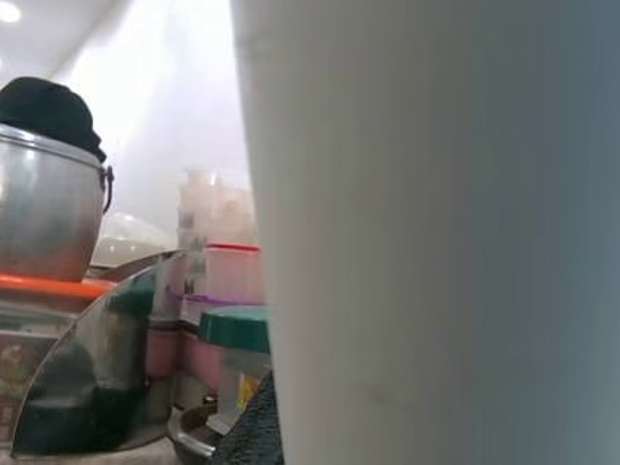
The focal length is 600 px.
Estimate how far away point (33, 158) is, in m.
1.004
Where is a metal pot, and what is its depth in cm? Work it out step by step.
Position in the image: (16, 201)
Edge pixels: (2, 272), (21, 130)
Apparent span = √((21 − 2)² + (272 − 130)²) = 143 px
Real span ≈ 23.9 cm
Distance from the camera = focal length × real span ÷ apparent span = 600 × 23.9 ÷ 143 = 100.3 cm
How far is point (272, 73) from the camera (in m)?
0.052
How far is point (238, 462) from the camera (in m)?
0.070
